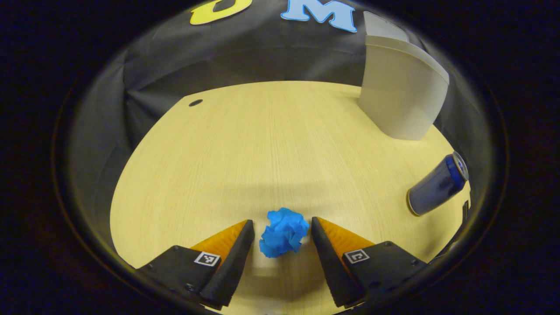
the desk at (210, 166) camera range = 7 in.
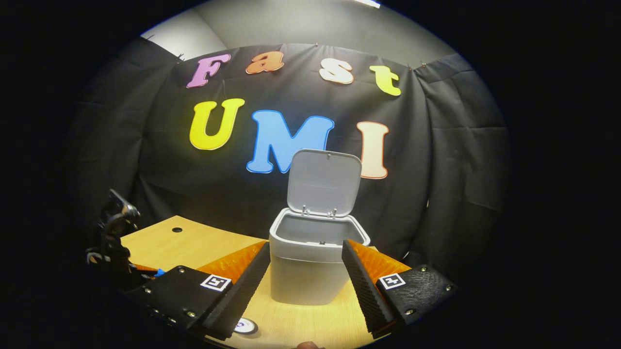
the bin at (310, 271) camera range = 10 in.
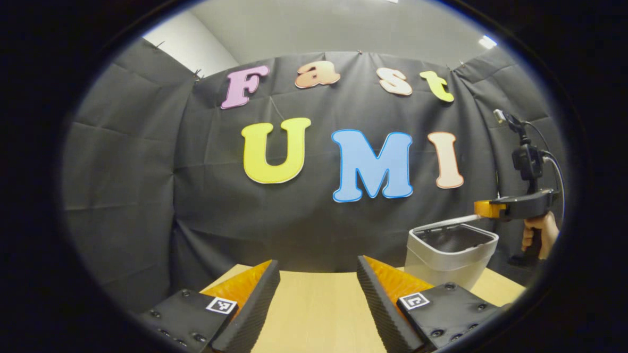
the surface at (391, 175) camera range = 23 in.
